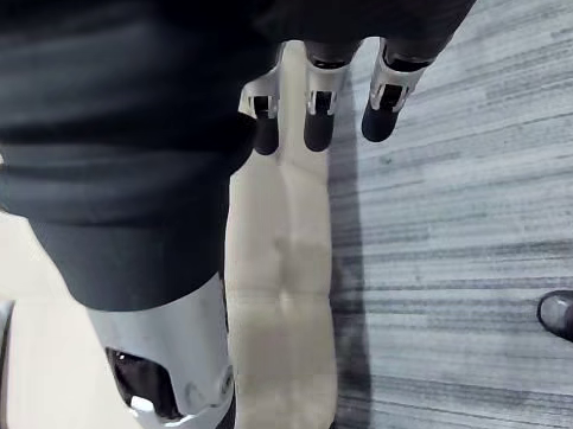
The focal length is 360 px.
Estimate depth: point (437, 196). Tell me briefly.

That's 63.3 cm.

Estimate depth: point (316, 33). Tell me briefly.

That's 7.0 cm.

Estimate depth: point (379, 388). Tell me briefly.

That's 62.4 cm.

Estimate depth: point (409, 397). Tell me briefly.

That's 60.0 cm.

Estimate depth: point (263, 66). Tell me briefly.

That's 5.7 cm.

